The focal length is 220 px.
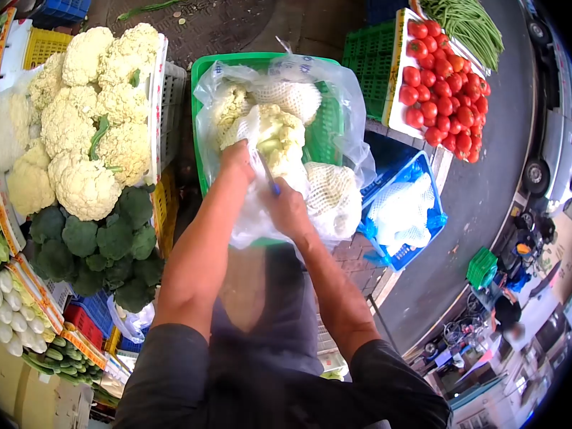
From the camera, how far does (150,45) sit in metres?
0.32

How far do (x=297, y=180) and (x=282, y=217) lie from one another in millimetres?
218

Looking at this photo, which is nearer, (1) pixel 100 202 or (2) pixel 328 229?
(1) pixel 100 202

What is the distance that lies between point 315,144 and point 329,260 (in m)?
0.48

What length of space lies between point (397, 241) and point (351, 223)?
531 mm

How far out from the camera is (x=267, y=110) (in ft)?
1.80

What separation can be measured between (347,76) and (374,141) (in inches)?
24.47

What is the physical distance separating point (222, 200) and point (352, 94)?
1.148 feet

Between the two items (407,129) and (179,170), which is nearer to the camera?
(407,129)

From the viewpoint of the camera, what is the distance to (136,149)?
44.5 cm

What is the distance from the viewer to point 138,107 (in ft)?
1.29

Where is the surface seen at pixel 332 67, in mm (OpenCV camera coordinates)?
(118, -341, 424)

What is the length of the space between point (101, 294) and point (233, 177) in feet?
4.40

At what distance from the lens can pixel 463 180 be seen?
1.52 meters

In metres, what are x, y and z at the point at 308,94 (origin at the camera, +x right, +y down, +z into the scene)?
(0.069, -0.331, 0.543)

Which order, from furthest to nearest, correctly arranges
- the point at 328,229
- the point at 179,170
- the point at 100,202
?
1. the point at 179,170
2. the point at 328,229
3. the point at 100,202

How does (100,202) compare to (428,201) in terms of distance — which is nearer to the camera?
(100,202)

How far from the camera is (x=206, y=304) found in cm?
29.2

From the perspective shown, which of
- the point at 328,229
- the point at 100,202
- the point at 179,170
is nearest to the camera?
the point at 100,202

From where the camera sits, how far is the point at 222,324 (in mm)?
561

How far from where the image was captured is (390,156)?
0.85 meters

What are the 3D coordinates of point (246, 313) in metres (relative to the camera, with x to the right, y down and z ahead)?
(-0.268, 0.706, 1.421)

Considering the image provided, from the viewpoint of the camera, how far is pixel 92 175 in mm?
327
